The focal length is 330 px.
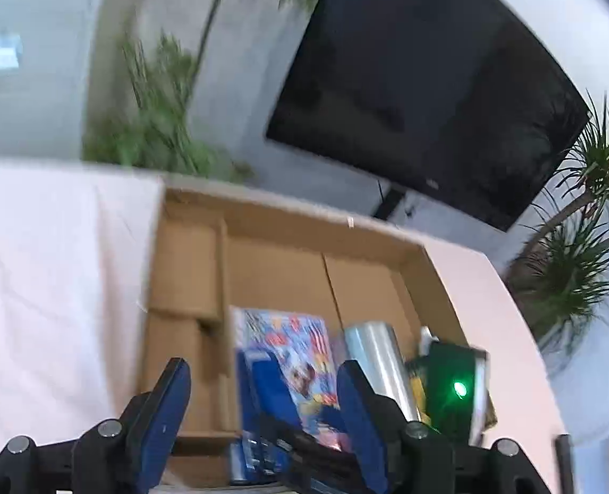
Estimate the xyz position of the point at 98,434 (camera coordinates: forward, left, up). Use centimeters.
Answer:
(5.9, 5.0, -4.6)

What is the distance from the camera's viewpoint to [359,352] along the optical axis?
35.3 cm

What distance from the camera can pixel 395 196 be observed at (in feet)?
3.758

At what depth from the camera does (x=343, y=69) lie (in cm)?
68.1

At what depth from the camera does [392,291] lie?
0.555 m

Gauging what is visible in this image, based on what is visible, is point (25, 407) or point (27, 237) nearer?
point (25, 407)

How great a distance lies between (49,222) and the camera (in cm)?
34.4

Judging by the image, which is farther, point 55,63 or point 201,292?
point 55,63

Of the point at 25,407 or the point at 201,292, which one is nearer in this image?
the point at 25,407

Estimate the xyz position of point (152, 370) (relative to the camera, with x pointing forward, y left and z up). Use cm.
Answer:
(26.2, 13.8, -11.4)

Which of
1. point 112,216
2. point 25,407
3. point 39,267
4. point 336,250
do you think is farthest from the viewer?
point 336,250

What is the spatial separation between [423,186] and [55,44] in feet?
3.397

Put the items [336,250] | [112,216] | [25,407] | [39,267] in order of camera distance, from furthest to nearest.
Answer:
1. [336,250]
2. [112,216]
3. [39,267]
4. [25,407]

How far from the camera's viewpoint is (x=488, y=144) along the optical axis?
86.6 cm

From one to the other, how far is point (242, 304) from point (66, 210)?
0.947 ft

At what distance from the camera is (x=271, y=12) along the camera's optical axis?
28.53 inches

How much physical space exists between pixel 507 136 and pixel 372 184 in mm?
557

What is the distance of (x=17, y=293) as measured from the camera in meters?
0.261

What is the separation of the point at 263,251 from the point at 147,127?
64.2 cm

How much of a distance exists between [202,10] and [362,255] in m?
0.768

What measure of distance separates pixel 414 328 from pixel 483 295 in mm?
333

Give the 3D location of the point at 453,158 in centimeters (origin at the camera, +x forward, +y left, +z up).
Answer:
(89.7, -45.5, 27.0)

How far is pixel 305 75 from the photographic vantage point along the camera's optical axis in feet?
2.248
